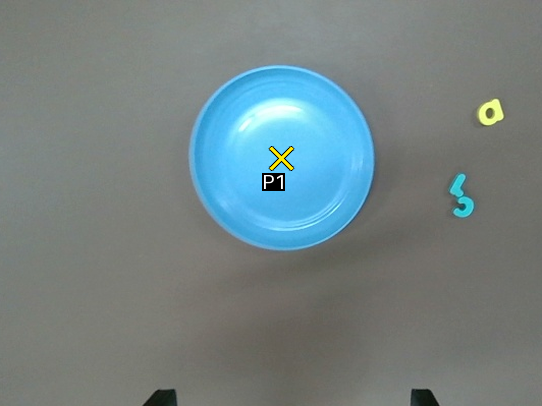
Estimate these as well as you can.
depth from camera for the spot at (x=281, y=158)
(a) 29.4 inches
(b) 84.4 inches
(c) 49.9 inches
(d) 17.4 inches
(d) 17.4 inches

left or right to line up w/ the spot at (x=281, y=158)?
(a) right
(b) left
(b) left

